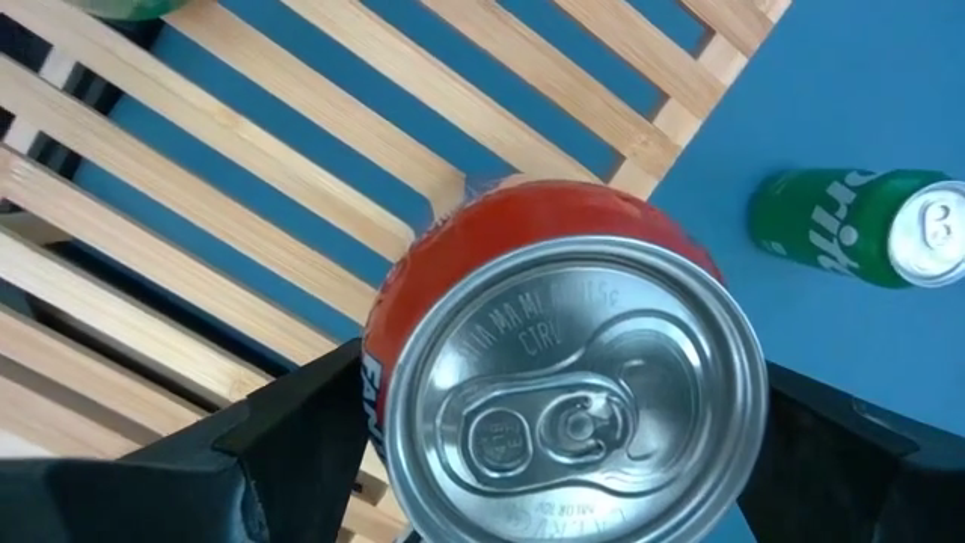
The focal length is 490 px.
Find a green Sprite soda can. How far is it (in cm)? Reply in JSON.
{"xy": [860, 223], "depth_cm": 26.4}
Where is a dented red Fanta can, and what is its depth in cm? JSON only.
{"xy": [564, 374], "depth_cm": 7.6}
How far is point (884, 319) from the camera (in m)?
0.382
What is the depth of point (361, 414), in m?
0.094
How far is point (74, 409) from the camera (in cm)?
17.7
